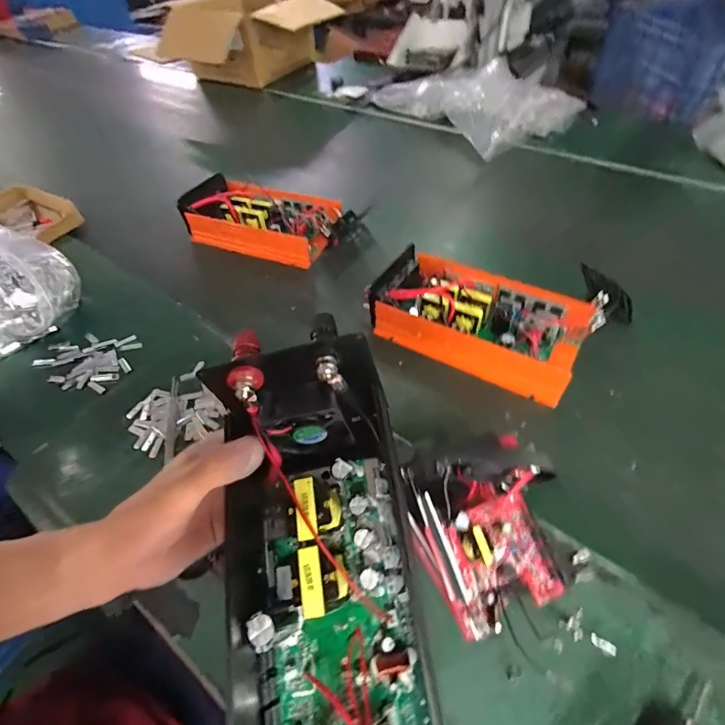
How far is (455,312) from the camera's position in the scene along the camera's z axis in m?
0.547

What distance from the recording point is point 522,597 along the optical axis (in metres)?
0.347

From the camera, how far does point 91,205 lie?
1.592 metres

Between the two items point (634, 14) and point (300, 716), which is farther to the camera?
point (634, 14)

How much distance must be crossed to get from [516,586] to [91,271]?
0.821 meters

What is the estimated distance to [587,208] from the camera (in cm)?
104.5

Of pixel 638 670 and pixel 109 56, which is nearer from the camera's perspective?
pixel 638 670

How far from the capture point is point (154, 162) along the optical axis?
4.830ft

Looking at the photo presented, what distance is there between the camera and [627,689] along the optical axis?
12.43 inches

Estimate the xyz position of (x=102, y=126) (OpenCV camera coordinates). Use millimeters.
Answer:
(-893, -811, 1379)

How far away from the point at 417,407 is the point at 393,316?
0.428ft

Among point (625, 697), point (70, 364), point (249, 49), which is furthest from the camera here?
point (249, 49)

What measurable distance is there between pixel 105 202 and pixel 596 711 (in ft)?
6.422

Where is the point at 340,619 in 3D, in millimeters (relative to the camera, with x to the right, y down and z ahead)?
(-13, 150, 236)

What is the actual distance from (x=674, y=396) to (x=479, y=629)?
1.312ft

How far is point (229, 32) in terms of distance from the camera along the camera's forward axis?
1.176m

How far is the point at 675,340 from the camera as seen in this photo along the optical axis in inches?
20.67

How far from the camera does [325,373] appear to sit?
21.8cm

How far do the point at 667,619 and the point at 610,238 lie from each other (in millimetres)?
1065

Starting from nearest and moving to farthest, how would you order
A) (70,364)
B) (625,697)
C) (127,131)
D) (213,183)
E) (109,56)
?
(625,697) < (70,364) < (213,183) < (127,131) < (109,56)

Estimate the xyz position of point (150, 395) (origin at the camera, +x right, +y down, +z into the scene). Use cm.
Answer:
(-27.3, 4.3, 51.8)

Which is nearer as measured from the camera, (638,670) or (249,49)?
(638,670)

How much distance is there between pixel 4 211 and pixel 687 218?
1.542m
